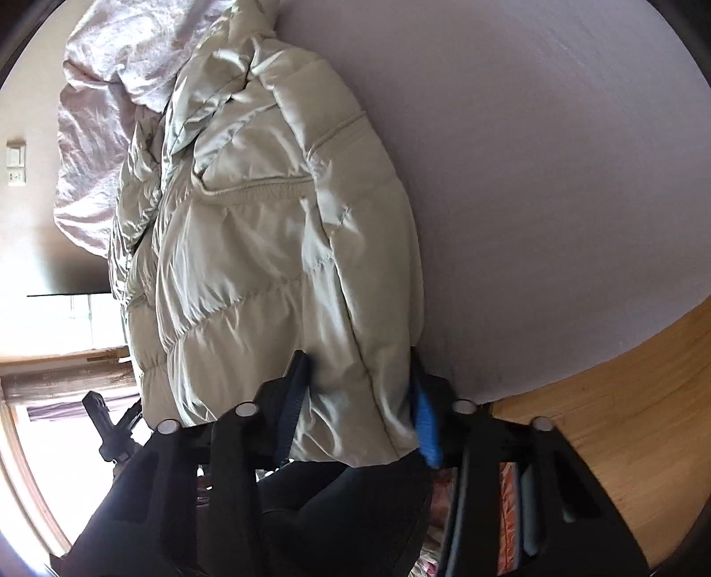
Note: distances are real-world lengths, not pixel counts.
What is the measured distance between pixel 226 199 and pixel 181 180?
0.095 meters

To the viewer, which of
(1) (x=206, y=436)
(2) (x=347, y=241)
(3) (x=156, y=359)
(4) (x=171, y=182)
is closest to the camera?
(1) (x=206, y=436)

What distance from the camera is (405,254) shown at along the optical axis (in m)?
0.105

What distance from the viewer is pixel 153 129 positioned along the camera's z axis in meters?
0.232

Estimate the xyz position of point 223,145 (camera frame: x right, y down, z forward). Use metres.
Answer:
(-0.081, -0.087, 0.135)

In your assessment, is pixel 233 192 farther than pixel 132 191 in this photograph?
No

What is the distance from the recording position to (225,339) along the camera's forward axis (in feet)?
0.433

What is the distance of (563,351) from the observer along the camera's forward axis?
95 millimetres

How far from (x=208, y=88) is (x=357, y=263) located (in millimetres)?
164

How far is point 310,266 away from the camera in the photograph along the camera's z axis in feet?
0.371

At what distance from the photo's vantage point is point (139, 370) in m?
0.264

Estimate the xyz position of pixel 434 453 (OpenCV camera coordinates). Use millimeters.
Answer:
(22, 46, 64)

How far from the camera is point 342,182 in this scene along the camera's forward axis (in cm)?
10.0

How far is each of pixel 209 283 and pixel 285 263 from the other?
0.047 meters

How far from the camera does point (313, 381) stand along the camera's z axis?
10.9 cm

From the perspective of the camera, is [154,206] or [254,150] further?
[154,206]

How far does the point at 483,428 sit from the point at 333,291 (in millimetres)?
71
